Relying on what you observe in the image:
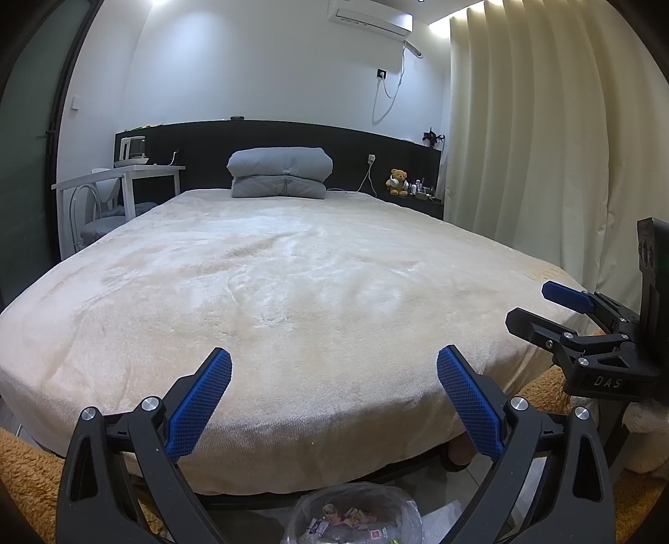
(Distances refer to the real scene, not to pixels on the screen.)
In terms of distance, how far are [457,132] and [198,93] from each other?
7.395 ft

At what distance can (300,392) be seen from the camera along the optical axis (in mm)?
231

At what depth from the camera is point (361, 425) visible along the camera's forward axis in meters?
0.24

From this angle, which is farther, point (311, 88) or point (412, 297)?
point (311, 88)

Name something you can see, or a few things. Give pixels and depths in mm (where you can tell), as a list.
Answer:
- folded grey quilt (280, 172): 1531 mm
- bed (293, 285): 380 mm
- crinkled clear plastic bag (356, 517)

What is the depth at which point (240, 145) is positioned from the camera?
1.77 meters

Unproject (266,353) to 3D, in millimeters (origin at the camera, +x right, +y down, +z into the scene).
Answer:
(-74, 78, 259)

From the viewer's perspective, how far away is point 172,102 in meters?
1.43

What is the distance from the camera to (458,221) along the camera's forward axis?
2039mm

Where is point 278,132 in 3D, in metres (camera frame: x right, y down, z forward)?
(-0.466, -1.193, 1.822)

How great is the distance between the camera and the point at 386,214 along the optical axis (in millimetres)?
1146

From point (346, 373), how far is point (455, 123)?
2.42 meters

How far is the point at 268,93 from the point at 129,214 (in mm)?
1529

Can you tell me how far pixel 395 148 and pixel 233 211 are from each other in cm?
182.0

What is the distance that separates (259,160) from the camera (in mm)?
1471

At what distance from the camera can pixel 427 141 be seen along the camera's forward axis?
2276 mm

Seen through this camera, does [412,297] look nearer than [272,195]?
Yes

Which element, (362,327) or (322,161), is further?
(322,161)
